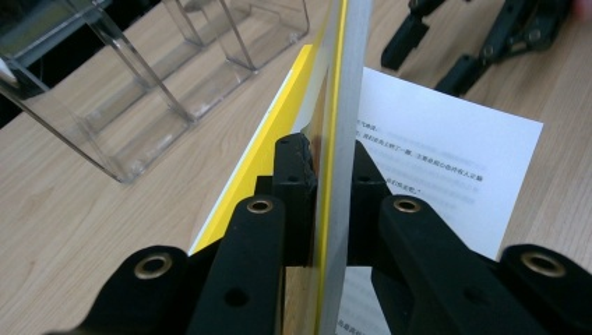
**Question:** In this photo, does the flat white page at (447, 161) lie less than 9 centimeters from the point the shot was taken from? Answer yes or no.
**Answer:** no

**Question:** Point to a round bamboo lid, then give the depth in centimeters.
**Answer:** round bamboo lid not found

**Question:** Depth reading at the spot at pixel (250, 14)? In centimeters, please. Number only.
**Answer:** 36.9

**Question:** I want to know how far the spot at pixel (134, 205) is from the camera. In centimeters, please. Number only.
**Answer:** 24.9

